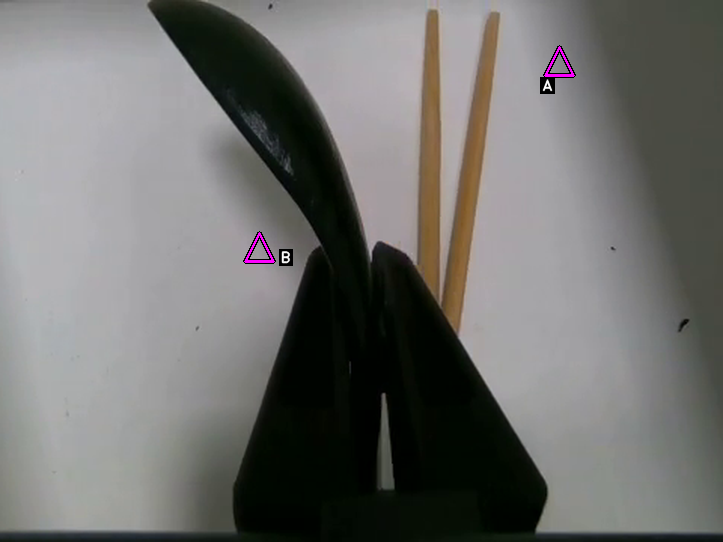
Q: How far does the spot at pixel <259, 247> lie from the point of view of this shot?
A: 15.7 centimetres
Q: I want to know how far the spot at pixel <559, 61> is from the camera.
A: 17.3 centimetres
